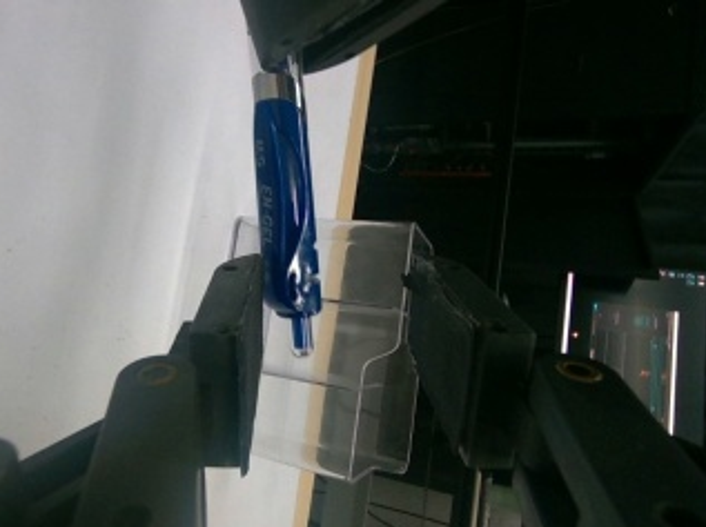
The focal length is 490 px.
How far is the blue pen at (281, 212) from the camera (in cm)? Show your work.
Actual size ≈ 1.2 cm
Opposite edges: (258, 214), (312, 211)
Apparent size = sqrt((312 - 258)^2 + (214 - 211)^2) = 54 px
Depth = focal length * actual size / apparent size = 490 * 1.2 / 54 = 10.9 cm
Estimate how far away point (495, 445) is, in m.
0.07
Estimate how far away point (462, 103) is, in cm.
154.9
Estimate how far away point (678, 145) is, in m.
1.53
